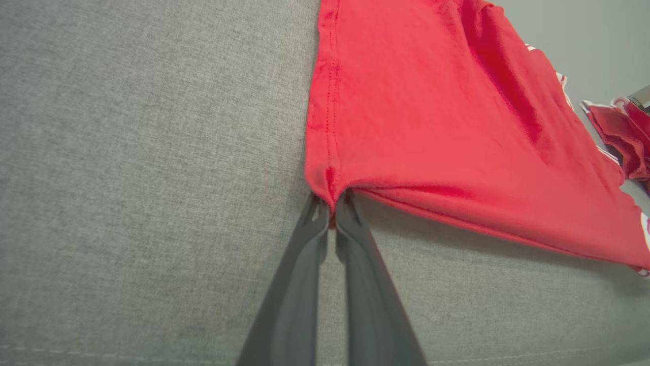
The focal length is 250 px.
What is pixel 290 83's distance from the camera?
15.0cm

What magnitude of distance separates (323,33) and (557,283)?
0.847 ft

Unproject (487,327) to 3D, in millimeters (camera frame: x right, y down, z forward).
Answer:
(102, 94, 151)

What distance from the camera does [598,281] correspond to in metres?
0.203

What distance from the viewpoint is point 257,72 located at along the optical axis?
0.471ft

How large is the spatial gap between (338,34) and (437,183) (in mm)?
128

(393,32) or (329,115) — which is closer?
(329,115)

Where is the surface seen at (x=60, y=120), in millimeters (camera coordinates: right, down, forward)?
(-113, -24, 100)

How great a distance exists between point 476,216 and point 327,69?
140 millimetres

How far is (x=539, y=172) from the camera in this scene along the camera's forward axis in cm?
21.6

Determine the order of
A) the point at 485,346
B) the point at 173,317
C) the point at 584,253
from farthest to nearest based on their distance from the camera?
1. the point at 584,253
2. the point at 485,346
3. the point at 173,317

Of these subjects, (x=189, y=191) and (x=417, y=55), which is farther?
(x=417, y=55)

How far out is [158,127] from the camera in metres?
0.114

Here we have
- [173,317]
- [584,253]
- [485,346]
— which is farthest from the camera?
[584,253]

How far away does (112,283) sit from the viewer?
0.094m

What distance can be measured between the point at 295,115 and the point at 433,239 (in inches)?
4.40

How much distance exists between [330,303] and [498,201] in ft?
0.468

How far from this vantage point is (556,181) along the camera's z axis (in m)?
0.220

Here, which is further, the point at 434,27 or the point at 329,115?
the point at 434,27

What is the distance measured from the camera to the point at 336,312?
11.9cm

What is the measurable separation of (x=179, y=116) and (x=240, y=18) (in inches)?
3.21

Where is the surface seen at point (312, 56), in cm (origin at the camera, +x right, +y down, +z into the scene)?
(-0.8, -8.1, 16.6)

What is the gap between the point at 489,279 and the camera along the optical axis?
0.160 meters
